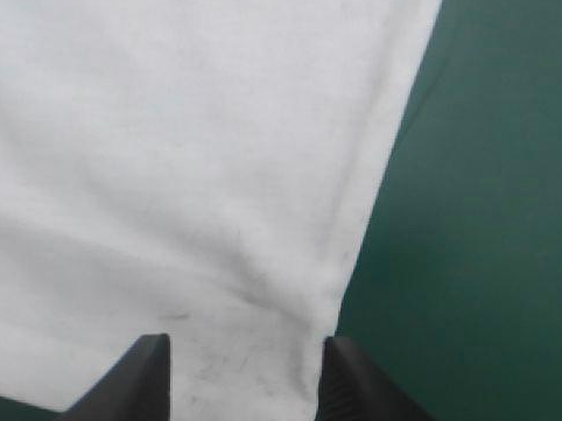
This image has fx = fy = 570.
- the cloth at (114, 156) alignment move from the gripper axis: 1.5 in to the left; 1.2 in up.
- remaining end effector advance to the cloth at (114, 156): 2.6 in.
